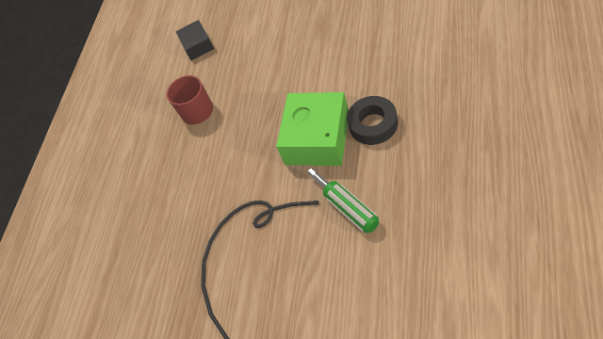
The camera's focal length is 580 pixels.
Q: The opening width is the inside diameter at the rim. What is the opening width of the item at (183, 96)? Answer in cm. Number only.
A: 4.6
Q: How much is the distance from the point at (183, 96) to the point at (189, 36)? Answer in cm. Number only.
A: 10.9
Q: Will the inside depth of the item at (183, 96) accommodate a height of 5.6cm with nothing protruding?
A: no
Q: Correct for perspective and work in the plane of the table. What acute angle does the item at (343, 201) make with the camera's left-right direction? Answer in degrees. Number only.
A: 49
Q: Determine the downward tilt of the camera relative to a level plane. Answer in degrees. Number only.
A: 55
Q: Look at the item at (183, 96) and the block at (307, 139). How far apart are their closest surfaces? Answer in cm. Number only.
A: 11.9
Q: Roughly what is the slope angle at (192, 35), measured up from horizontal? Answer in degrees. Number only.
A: 0
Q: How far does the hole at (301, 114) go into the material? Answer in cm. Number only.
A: 0.3
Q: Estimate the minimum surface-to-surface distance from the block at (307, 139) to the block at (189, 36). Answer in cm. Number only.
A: 19.0
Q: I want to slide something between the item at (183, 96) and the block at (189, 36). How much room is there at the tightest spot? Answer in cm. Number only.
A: 7.5
